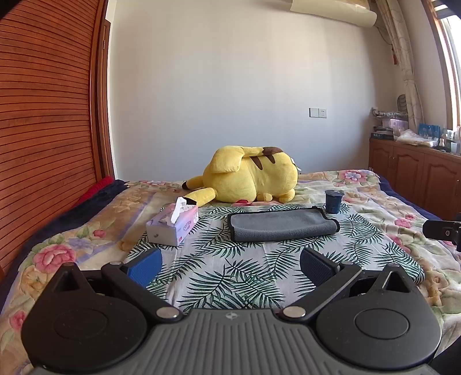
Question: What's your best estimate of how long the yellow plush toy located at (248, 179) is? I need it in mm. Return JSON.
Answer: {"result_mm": 380}

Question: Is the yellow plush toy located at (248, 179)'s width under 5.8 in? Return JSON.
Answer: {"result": false}

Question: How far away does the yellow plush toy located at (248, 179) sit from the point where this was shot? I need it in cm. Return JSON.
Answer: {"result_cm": 81.9}

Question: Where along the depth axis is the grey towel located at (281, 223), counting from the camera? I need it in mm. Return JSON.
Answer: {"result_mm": 583}

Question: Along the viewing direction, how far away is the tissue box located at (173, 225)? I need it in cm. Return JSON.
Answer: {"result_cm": 48.4}

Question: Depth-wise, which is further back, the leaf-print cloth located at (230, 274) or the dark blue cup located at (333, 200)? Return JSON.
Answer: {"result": "dark blue cup"}

